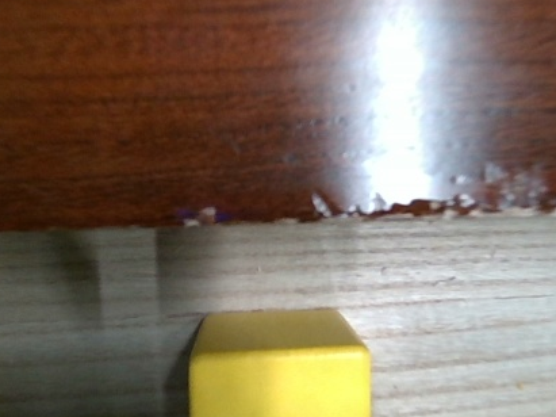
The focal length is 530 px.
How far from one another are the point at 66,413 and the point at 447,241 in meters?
0.15

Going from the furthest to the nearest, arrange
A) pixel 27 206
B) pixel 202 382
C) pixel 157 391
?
pixel 157 391
pixel 202 382
pixel 27 206

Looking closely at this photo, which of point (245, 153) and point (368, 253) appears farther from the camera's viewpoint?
point (368, 253)

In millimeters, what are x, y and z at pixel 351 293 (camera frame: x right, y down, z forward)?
(27, 32, 193)

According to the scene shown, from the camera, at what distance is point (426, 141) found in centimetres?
10.3

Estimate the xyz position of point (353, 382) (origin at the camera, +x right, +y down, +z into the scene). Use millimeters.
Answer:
(22, 50, 147)

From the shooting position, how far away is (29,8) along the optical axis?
0.10m

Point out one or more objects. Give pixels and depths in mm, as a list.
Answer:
- small bright yellow cube [279,413]: 146 mm

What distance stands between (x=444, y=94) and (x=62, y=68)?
72mm

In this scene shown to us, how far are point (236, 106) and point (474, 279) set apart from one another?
0.14 m

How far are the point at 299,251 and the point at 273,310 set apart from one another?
0.02 meters

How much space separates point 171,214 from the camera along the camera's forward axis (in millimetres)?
100

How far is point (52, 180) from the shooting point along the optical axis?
0.324ft

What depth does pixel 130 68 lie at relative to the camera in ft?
0.33

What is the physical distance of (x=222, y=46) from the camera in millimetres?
101

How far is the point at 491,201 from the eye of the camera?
0.341 feet

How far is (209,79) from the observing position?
0.330 ft

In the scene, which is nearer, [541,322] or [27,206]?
[27,206]
